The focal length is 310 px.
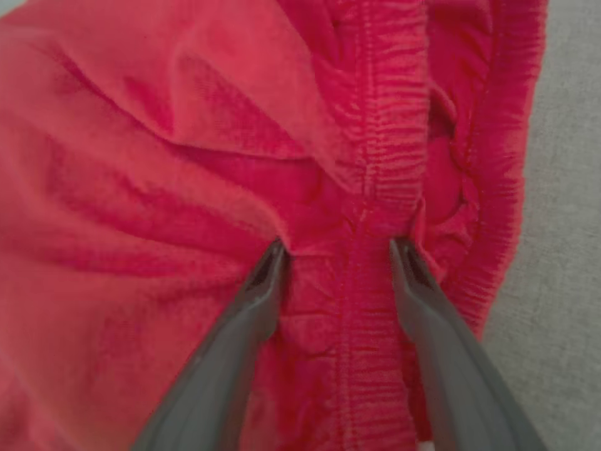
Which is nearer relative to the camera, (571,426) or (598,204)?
(571,426)

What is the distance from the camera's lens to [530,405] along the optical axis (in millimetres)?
86

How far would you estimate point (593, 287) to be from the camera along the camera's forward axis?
92 millimetres

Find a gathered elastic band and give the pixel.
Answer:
[391,126]

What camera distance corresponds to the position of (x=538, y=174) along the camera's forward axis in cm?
11.3

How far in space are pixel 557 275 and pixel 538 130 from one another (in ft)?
0.212

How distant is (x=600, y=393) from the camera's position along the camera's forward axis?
0.082 m

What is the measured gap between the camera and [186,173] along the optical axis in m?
0.118

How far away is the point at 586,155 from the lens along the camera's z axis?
0.361 ft

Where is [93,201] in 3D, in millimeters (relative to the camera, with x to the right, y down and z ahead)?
(-75, -9, 118)

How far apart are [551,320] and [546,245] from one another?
27mm

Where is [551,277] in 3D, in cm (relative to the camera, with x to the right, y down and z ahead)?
(9.1, 1.9, 9.8)

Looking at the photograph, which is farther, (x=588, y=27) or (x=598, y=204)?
(x=588, y=27)

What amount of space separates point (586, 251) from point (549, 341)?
0.036m

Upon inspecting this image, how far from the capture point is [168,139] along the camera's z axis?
0.122m

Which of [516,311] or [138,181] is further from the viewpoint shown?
[138,181]

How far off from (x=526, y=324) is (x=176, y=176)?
0.137 metres

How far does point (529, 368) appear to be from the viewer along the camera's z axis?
0.297ft
